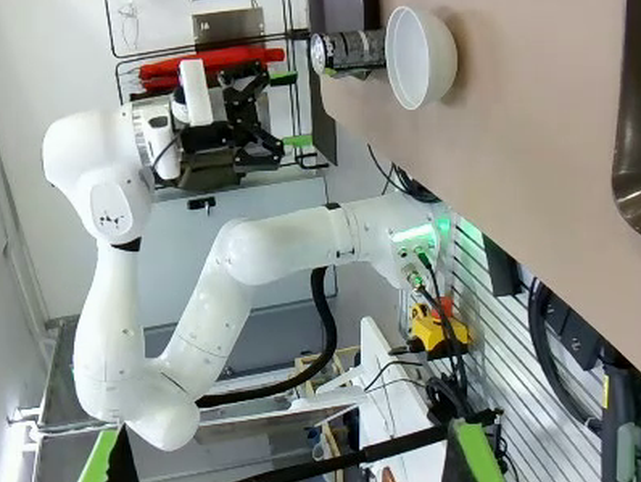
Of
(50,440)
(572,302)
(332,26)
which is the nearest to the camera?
(572,302)

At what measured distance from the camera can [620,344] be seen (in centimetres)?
40.7

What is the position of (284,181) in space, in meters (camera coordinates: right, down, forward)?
(-0.290, -0.484, 4.718)

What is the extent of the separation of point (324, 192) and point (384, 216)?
3.82m

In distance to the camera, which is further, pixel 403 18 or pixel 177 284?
pixel 177 284

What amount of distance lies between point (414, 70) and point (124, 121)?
13.71 inches

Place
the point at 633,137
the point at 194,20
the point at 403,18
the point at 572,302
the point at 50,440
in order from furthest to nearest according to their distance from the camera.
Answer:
the point at 194,20, the point at 50,440, the point at 403,18, the point at 572,302, the point at 633,137

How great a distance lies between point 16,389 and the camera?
11.314 ft

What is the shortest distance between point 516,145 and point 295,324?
15.433 feet

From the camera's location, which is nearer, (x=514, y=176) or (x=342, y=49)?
(x=514, y=176)

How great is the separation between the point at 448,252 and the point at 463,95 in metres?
0.45

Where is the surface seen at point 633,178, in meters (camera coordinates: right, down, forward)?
(0.211, -0.044, 0.354)

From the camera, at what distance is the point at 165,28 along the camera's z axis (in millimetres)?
4060

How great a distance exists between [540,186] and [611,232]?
0.10m

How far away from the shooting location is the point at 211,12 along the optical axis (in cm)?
417.1

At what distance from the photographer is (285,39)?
442.3 cm

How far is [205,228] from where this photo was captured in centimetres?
463.2

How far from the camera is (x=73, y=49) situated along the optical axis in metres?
3.90

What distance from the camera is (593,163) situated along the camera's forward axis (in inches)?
16.19

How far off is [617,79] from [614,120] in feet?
0.10

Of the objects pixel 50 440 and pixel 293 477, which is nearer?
pixel 293 477

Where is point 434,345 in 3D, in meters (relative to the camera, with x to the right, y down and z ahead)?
(0.196, 0.177, 0.978)

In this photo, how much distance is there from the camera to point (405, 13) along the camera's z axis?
586mm
